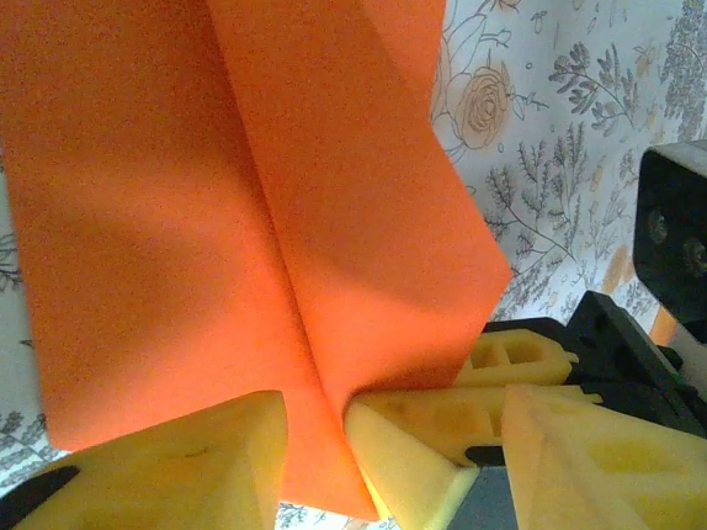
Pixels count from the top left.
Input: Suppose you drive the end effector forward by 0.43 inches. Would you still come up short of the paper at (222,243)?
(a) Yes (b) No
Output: (a)
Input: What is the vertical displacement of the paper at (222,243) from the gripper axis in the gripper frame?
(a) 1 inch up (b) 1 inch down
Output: (a)
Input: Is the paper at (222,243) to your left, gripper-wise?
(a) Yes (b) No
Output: (a)
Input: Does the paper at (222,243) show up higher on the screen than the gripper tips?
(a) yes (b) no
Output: (a)
